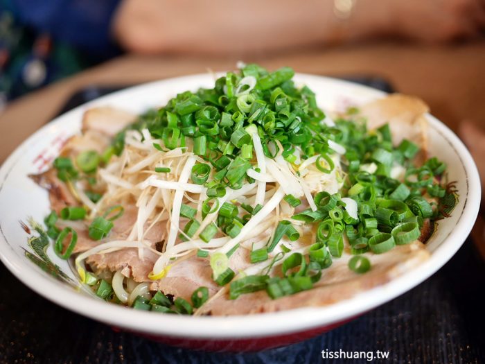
1. How much jaw opening does the chopped green onion at (247, 286) require?
About 0.008 m, judging by the image.
2. Report the longest visible dimension of the chopped green onion at (247, 286).
Looks like 0.019 m.
